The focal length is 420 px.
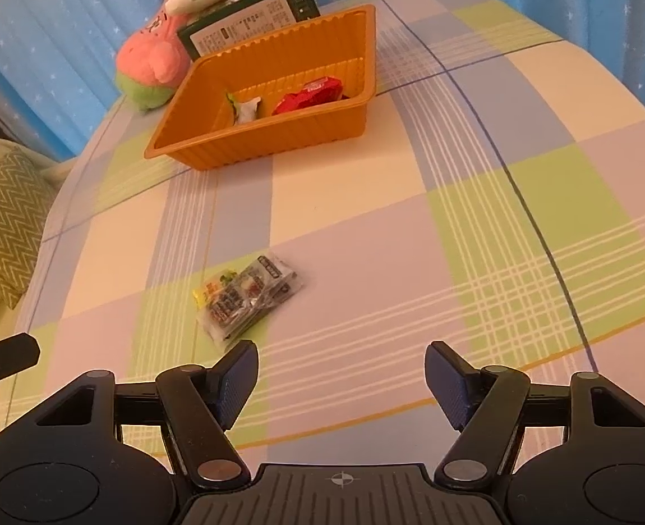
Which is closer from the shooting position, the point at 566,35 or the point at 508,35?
the point at 508,35

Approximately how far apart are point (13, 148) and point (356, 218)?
4.553 feet

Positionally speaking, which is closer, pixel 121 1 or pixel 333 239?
pixel 333 239

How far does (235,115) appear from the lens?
489 mm

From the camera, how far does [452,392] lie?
9.8cm

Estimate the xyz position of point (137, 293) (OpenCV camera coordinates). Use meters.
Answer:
(-0.195, 0.034, 0.412)

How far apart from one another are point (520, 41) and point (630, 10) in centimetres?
60.4

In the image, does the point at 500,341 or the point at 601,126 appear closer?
the point at 500,341

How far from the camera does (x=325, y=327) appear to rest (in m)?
0.309

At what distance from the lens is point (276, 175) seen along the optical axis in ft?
1.431

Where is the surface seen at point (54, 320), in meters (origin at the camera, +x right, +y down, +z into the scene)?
(-0.336, 0.075, 0.445)

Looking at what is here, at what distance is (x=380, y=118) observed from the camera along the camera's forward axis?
429 mm

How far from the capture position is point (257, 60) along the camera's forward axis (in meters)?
0.530

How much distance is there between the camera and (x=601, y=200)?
10.76 inches

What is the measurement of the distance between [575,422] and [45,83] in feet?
5.130

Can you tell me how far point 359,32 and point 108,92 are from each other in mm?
1008

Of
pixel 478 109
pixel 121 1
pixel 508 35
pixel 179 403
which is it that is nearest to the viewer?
pixel 179 403

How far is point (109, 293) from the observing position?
0.431 metres

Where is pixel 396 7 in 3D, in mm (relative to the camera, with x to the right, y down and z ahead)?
(119, -423, 597)

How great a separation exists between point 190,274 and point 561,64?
1.510 feet

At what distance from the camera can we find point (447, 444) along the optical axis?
0.745ft

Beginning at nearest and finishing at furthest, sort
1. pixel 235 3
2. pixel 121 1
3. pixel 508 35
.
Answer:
pixel 508 35 < pixel 235 3 < pixel 121 1

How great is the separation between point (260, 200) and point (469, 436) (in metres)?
0.378
